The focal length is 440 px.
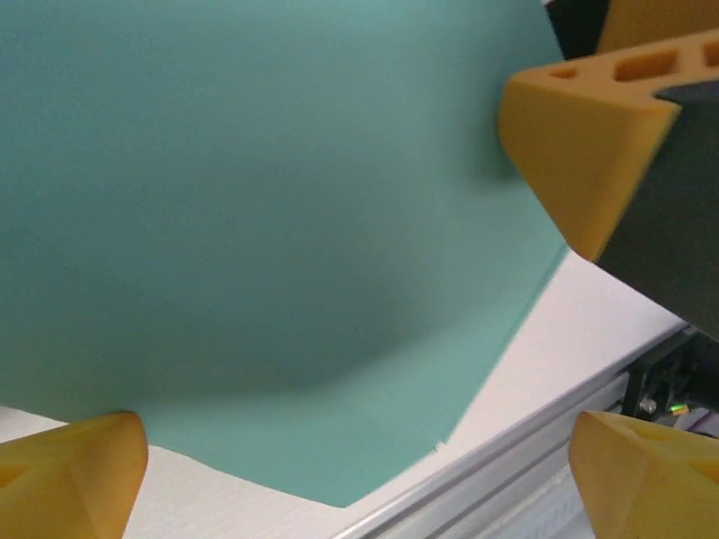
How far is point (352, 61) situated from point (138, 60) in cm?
3.8

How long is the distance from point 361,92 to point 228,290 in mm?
51

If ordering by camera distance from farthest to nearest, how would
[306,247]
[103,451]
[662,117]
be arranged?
[306,247], [103,451], [662,117]

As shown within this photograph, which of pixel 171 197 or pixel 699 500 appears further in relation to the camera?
pixel 171 197

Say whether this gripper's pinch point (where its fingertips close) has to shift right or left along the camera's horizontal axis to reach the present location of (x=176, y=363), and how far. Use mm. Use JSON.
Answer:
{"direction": "left", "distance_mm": 44}

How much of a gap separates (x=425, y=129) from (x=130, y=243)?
6.6 cm

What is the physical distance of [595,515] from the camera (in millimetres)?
85

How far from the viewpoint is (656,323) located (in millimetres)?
327

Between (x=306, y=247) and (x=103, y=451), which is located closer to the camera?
(x=103, y=451)

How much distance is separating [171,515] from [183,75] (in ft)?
0.417

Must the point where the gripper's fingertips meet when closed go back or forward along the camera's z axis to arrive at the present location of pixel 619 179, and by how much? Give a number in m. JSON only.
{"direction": "back", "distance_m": 0.029}

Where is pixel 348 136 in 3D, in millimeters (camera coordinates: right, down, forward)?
(-1, -28, 92)

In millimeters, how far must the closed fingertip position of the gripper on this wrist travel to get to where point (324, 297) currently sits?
34

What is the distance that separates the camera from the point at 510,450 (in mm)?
251

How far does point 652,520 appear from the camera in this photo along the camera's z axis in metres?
0.070

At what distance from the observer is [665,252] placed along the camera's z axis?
0.068 meters

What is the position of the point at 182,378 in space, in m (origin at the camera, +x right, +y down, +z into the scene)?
(-0.042, 0.027, 0.107)

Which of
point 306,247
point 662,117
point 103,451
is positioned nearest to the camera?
point 662,117

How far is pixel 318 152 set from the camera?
9.1 centimetres

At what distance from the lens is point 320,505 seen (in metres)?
0.173

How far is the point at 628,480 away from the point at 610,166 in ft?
0.176

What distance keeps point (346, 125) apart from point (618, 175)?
2.02 inches

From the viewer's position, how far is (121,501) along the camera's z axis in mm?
85

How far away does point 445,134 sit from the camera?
10.1 centimetres

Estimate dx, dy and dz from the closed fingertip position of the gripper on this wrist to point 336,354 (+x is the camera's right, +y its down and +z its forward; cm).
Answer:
(-0.7, -1.1, 2.9)

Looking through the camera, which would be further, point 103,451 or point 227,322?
point 227,322

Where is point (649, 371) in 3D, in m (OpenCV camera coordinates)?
(0.219, 0.075, 0.324)
